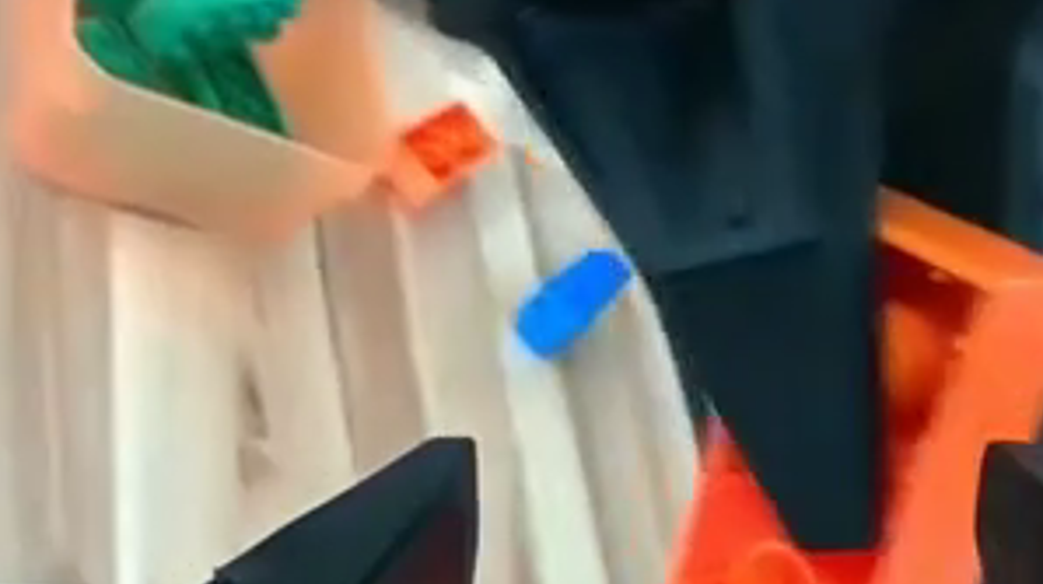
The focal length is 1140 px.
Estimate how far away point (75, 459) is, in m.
0.361
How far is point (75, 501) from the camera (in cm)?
35.5
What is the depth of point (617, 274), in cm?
57.8
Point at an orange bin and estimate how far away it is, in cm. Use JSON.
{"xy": [141, 152], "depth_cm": 39.5}
